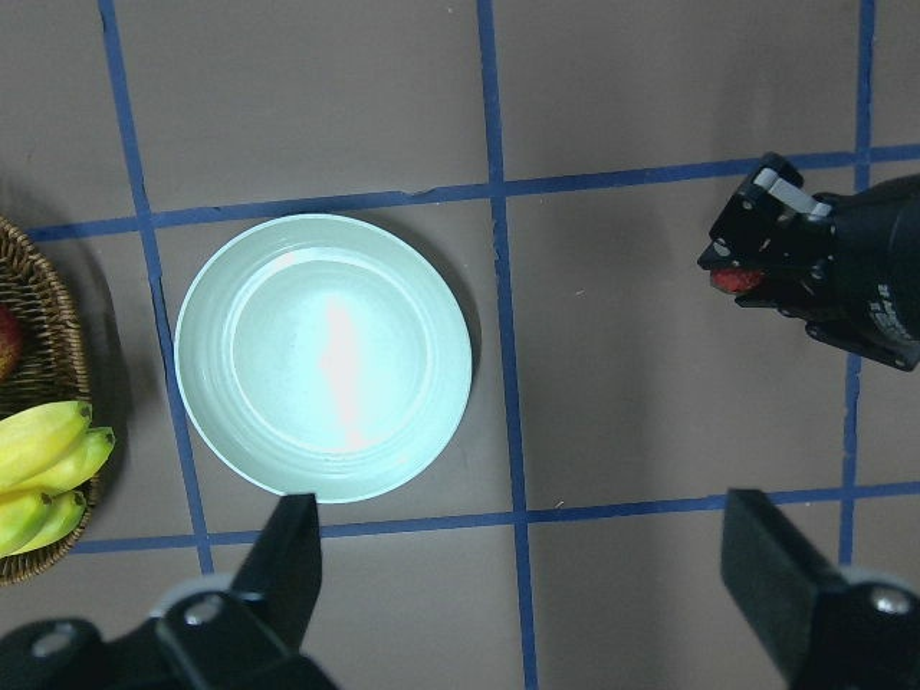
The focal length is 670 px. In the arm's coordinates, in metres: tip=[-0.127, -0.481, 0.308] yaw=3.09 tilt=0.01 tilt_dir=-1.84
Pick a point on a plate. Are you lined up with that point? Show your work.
Plate: at (325, 476)
Going straight down, the gripper lands at: (497, 312)
Error right in the image ~ -0.123 m
Error up in the image ~ -0.114 m
Image right, in the arm's axes = (cos(yaw), sin(yaw)) = (cos(3.09), sin(3.09)) = (-0.999, 0.052)
Image up, in the arm's axes = (-sin(yaw), cos(yaw)) = (-0.052, -0.999)
Move = error right * image right + error up * image up = -0.123 * (-0.999, 0.052) + (-0.114) * (-0.052, -0.999) = (0.129, 0.107) m
Goal = tip + move = (-0.127, -0.481) + (0.129, 0.107) = (0.002, -0.374) m
Length of the move = sqrt(0.129**2 + 0.107**2) = 0.168 m
Lined up (within 0.02 m)? 0.168 >= 0.02, so no
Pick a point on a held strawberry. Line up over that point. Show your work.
Held strawberry: at (739, 279)
Going straight down, the gripper lands at: (497, 312)
Error right in the image ~ 0.130 m
Error up in the image ~ 0.030 m
Image right, in the arm's axes = (cos(yaw), sin(yaw)) = (cos(3.09), sin(3.09)) = (-0.999, 0.052)
Image up, in the arm's axes = (-sin(yaw), cos(yaw)) = (-0.052, -0.999)
Move = error right * image right + error up * image up = 0.130 * (-0.999, 0.052) + 0.030 * (-0.052, -0.999) = (-0.131, -0.023) m
Goal = tip + move = (-0.127, -0.481) + (-0.131, -0.023) = (-0.258, -0.504) m
Length of the move = sqrt((-0.131)**2 + (-0.023)**2) = 0.133 m
Lined up already (within 0.02 m)? 0.133 >= 0.02, so no
